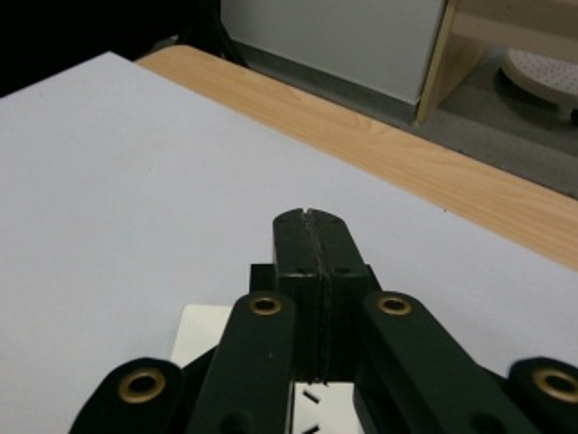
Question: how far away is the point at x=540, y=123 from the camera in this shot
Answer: Somewhere near 145.8 centimeters.

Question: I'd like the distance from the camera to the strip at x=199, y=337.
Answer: Roughly 18.5 centimeters.

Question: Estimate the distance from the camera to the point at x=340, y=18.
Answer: Approximately 137.7 centimeters.

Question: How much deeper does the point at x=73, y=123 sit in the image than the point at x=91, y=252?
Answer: My estimate is 10.0 centimeters.

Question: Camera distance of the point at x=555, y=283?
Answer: 24.0 centimeters.

